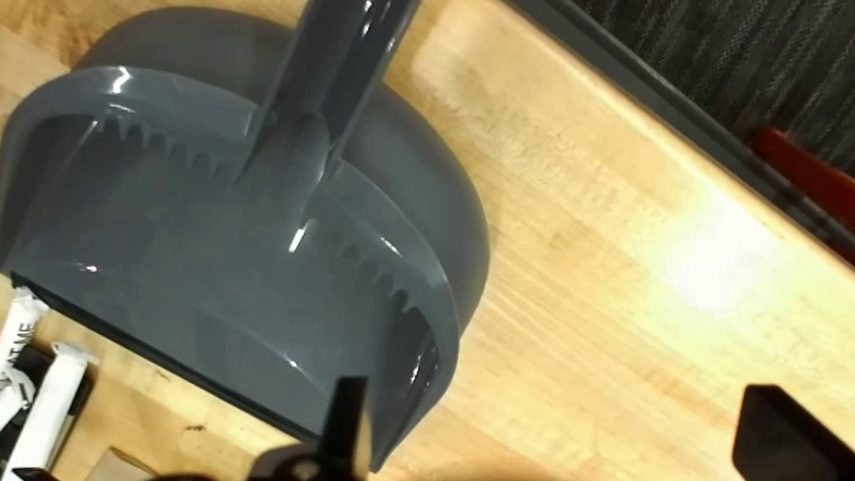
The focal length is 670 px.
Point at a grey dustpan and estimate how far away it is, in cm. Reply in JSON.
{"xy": [250, 235], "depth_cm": 33.1}
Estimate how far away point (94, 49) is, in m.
0.255
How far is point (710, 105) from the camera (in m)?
1.247
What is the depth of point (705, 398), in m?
0.360
